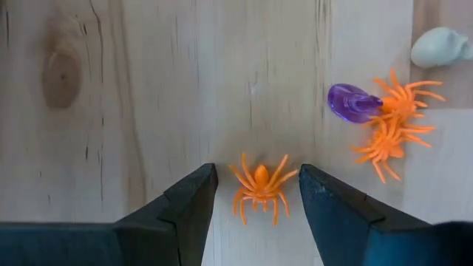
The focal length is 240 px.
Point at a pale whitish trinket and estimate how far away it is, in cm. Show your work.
Location: (440, 46)
Opposite edges: (438, 27), (444, 65)
Apparent size = sqrt((444 - 438)**2 + (65 - 27)**2) = 38 px
Actual size ~ 1.5 cm
Distance = focal length * actual size / apparent size = 240 * 1.5 / 38 = 9.5 cm
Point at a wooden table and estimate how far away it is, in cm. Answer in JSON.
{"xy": [148, 88], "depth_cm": 10.1}
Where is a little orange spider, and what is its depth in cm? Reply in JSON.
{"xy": [260, 184], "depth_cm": 10.7}
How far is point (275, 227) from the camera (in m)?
0.111
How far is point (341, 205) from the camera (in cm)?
7.1
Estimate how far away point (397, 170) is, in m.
0.111
